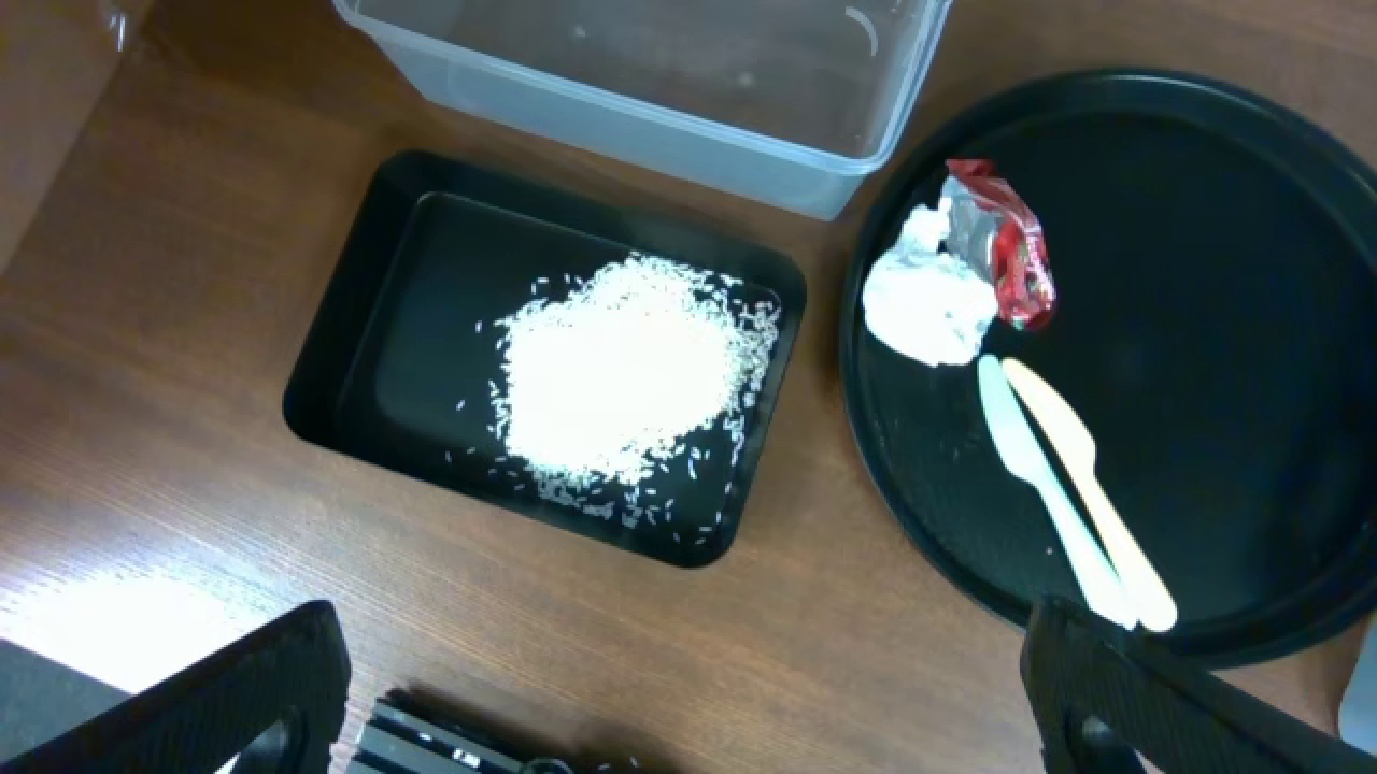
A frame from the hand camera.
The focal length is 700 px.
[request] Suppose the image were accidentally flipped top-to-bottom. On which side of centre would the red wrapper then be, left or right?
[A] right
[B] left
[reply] [A] right
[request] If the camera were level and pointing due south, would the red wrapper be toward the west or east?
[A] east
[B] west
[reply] [B] west
